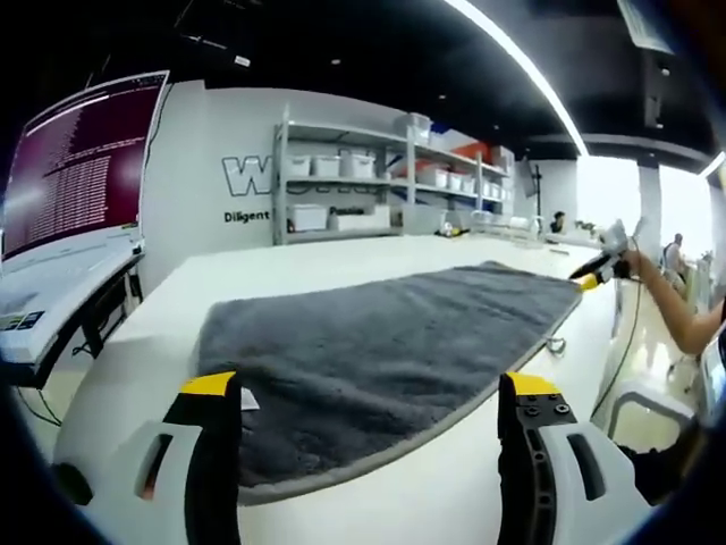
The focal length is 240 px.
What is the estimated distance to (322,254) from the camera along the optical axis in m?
0.838

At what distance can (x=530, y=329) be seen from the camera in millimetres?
263

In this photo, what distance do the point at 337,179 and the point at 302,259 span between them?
5.853ft

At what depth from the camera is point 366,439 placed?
0.428 feet

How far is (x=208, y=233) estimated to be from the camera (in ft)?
7.192

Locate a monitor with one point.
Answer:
[74,172]

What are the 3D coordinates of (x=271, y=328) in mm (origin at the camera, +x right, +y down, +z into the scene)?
(-122, 72, 282)

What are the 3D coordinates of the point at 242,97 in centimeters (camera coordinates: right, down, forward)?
(-148.5, -205.8, 199.2)

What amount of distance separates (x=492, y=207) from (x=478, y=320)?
206.00 inches

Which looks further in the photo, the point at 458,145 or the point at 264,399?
the point at 458,145

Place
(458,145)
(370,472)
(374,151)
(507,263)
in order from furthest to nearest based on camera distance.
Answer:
1. (458,145)
2. (374,151)
3. (507,263)
4. (370,472)

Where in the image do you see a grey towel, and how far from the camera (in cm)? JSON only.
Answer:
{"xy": [385, 341], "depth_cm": 26.3}

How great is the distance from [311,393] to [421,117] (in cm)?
339.6

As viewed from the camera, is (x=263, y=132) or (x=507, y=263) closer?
(x=507, y=263)

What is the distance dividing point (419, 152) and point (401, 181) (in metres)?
0.840

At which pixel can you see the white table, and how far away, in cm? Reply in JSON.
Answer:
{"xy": [170, 296], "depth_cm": 38.9}

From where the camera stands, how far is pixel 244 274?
576mm

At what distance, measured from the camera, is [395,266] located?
65.3 centimetres

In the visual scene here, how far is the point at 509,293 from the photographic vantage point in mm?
401

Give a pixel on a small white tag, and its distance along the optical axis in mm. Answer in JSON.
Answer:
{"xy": [247, 400], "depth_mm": 156}

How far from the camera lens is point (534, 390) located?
0.077 m
